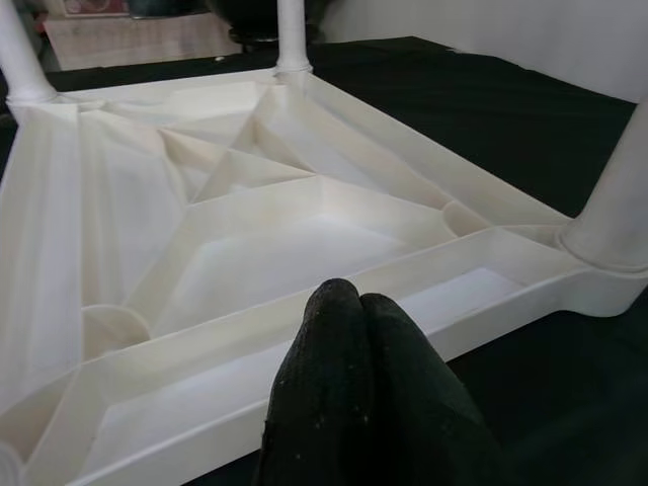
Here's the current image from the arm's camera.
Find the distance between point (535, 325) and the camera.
0.228 metres
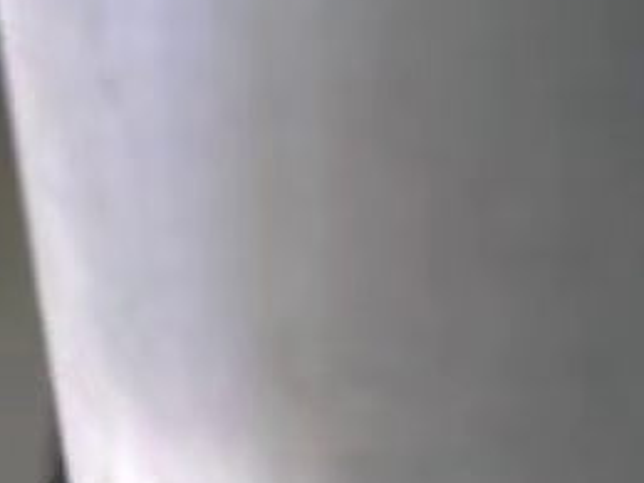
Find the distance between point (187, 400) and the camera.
0.062 metres
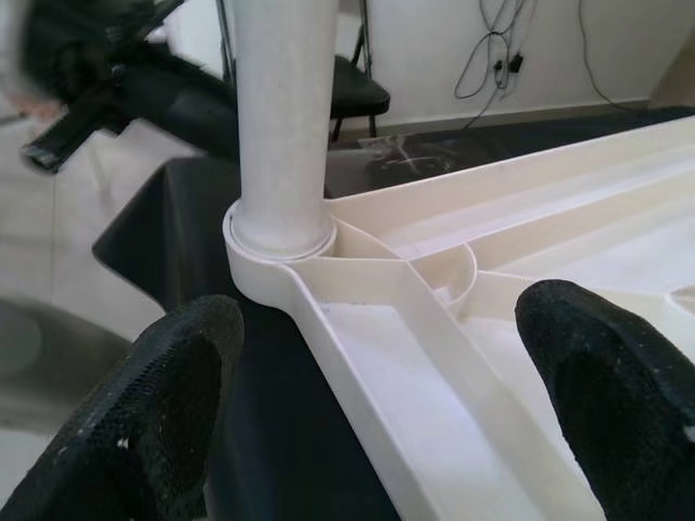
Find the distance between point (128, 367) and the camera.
0.068 metres
